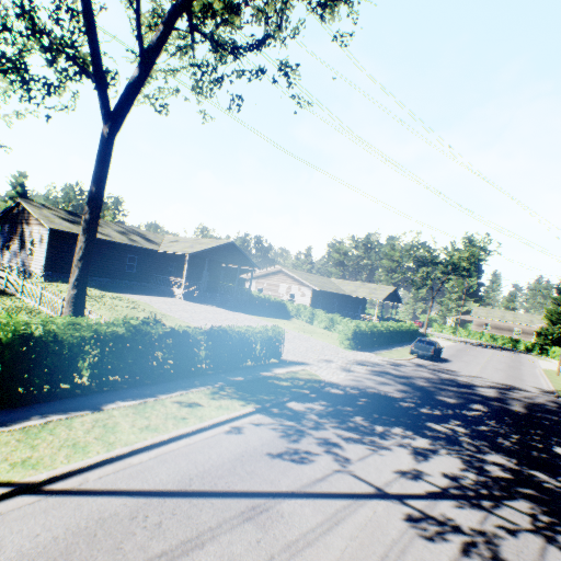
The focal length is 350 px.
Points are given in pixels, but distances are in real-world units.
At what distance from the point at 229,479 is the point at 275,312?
112ft

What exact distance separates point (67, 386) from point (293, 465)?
7.14m

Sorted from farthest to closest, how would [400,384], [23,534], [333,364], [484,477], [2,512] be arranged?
[333,364] → [400,384] → [484,477] → [2,512] → [23,534]

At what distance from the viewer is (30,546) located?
4.36 metres

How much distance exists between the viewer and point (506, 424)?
1450 centimetres

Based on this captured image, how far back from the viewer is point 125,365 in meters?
10.4

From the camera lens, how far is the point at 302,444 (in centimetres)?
914

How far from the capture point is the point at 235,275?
5376 centimetres

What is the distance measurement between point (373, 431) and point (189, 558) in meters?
7.63

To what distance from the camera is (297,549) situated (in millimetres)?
5318

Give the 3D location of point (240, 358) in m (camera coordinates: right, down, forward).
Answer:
(-1.85, 3.56, 15.50)

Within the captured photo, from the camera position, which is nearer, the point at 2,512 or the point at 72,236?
the point at 2,512

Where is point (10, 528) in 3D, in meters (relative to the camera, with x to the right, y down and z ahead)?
(-3.85, 3.54, 4.57)

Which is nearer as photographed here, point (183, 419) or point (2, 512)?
point (2, 512)

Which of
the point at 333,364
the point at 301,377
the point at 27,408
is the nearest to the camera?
the point at 27,408

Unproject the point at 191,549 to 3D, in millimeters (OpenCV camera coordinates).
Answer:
(-1315, 3943, 4874)

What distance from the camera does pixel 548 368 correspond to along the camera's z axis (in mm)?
38821

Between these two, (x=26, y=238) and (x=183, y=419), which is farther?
(x=26, y=238)

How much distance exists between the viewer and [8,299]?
17489 millimetres

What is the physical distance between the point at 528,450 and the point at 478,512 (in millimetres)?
5931

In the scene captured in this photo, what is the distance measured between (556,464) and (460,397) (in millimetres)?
6979

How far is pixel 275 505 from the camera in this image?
630 centimetres

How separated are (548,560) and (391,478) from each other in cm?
286
